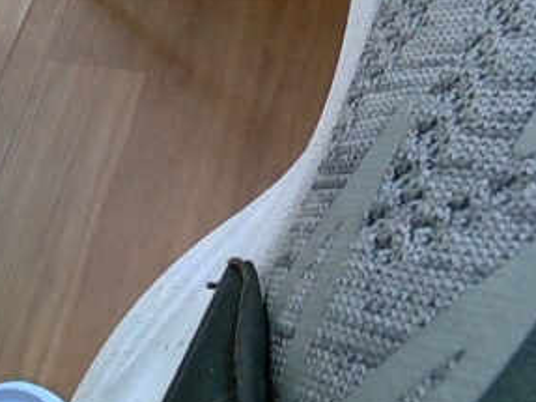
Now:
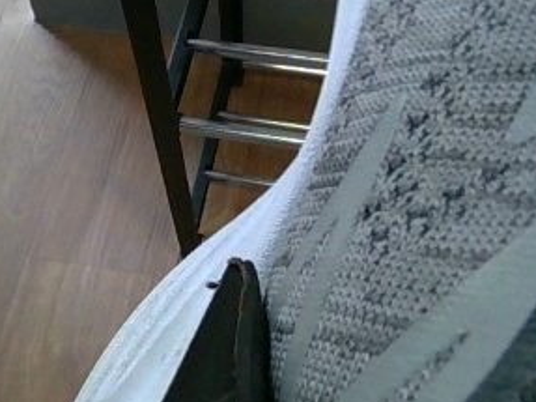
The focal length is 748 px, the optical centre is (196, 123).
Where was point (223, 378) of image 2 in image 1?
on the gripper
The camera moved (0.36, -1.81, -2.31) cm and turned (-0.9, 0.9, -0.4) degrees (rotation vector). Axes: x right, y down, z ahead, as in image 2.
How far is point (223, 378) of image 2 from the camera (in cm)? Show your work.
Same point in image 1: it moves with the camera, so can't triangulate
Depth by eye: about 7.4 cm
